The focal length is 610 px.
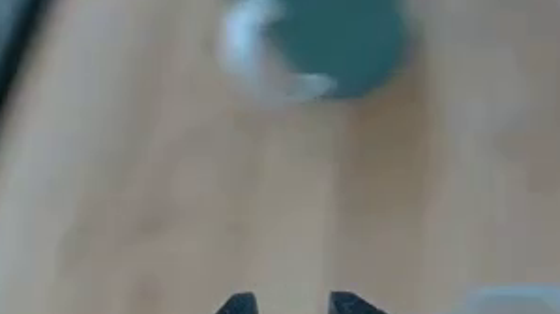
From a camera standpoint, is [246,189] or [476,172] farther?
[246,189]

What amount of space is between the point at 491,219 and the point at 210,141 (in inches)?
7.11

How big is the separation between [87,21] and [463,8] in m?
0.316

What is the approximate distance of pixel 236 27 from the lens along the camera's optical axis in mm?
287

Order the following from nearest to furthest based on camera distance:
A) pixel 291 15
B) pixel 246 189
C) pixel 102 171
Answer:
pixel 291 15, pixel 246 189, pixel 102 171

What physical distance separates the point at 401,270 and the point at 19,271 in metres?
0.263

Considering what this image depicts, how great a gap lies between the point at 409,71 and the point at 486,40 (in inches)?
1.72

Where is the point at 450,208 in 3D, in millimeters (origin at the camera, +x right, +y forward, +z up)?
(84, 307, -26)

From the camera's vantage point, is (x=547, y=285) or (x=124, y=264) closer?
(x=547, y=285)

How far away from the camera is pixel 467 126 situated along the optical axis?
0.327m

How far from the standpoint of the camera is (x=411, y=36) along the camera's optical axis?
364 millimetres

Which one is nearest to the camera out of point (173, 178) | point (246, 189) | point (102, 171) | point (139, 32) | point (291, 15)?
point (291, 15)

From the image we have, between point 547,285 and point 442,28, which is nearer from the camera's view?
point 547,285

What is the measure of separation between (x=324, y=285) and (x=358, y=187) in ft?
0.188

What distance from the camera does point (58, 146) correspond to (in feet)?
1.492

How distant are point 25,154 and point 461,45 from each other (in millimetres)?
329

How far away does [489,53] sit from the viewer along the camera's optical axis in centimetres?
34.5

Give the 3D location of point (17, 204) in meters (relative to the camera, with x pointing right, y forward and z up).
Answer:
(-0.198, 0.440, -0.036)

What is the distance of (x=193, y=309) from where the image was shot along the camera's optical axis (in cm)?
33.3

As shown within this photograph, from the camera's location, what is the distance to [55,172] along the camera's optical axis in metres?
0.442

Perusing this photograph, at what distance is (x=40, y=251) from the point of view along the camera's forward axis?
15.99 inches

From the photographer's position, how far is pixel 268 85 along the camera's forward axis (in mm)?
295

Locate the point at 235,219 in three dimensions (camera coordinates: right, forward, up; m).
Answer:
(-0.027, 0.354, -0.037)
